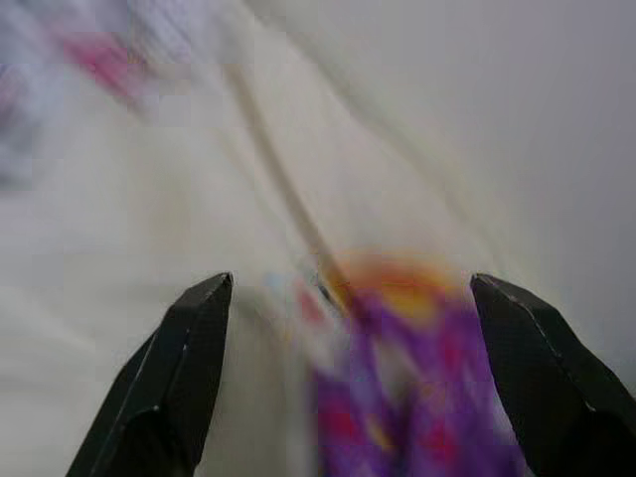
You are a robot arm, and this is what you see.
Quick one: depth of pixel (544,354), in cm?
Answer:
7.7 cm
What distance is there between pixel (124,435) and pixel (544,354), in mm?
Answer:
75 mm
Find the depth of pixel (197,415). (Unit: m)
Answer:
0.079 m
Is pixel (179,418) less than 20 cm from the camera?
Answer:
Yes
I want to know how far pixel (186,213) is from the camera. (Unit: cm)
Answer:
12.9 cm
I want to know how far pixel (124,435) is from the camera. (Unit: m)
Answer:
0.063 m
